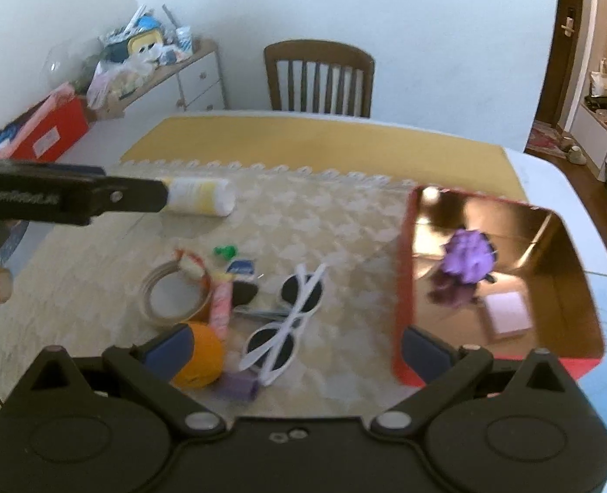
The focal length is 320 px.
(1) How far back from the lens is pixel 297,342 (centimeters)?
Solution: 26.5 centimeters
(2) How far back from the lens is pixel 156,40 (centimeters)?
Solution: 89.8 centimeters
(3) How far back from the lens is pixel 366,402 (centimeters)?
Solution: 22.8 centimeters
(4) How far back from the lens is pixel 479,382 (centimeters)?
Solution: 7.3 centimeters
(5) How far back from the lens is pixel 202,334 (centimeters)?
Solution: 22.5 centimeters
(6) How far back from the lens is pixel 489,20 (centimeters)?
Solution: 78.6 centimeters
